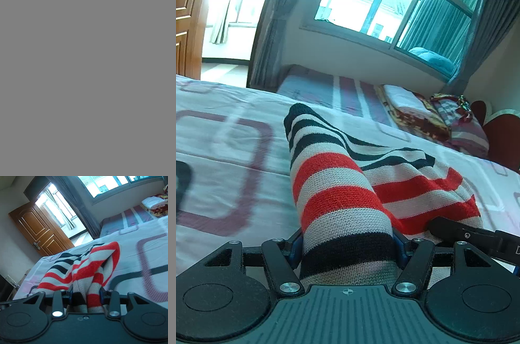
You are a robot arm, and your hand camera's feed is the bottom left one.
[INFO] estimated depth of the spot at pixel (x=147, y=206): 0.95 meters
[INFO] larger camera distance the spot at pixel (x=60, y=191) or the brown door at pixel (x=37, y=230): the brown door at pixel (x=37, y=230)
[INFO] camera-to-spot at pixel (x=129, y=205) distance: 1.44 meters
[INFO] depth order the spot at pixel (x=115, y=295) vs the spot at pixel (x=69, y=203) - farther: the spot at pixel (x=69, y=203)
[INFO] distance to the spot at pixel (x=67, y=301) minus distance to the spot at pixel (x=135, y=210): -1.19 meters
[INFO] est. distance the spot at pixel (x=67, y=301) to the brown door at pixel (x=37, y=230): 2.16 meters
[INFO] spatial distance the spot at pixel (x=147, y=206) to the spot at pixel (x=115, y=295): 1.41 meters
